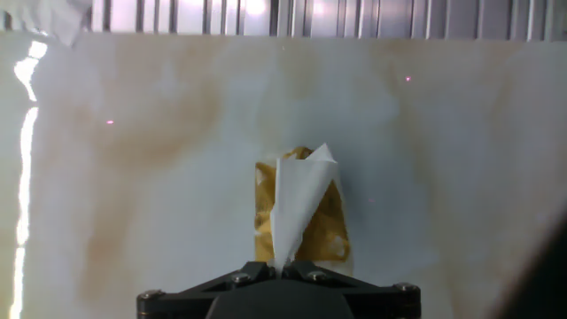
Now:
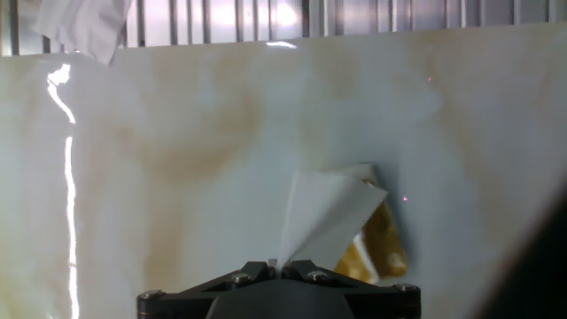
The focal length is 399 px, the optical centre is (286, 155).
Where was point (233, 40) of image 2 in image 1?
[199, 32]
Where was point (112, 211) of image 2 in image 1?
[65, 194]
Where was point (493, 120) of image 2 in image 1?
[449, 131]
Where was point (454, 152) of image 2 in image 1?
[409, 161]
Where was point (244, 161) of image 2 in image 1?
[203, 154]
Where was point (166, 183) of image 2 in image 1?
[122, 171]
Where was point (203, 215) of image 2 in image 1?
[158, 205]
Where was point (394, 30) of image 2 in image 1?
[360, 36]
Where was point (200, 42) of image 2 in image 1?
[166, 31]
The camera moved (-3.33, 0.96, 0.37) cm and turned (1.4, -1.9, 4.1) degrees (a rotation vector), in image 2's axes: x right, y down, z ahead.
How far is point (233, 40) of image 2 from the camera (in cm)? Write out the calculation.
In image 1: (199, 32)
Lens distortion: small
With the camera's turn undone = (199, 32) rotated by (-1.4, 1.9, -4.1) degrees = (205, 49)
Shift in x = 205 - 233 = -28 px
Pixels from centre = 205 - 286 = -81 px
Depth = (focal length * move right - pixels from centre * move ahead) / shift = (399 * (-3.33) - (-81) * 0.37) / (-28) = (-1328.67 - (-29.97)) / (-28) = -1298.7 / (-28) = 46.4 cm
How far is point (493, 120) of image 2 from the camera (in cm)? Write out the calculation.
In image 1: (449, 131)
Lens distortion: small
With the camera's turn undone = (449, 131) rotated by (-1.4, 1.9, -4.1) degrees = (463, 128)
Shift in x = 463 - 493 = -30 px
Pixels from centre = 463 - 286 = 177 px
Depth = (focal length * move right - pixels from centre * move ahead) / shift = (399 * (-3.33) - 177 * 0.37) / (-30) = (-1328.67 - 65.49) / (-30) = -1394.16 / (-30) = 46.5 cm
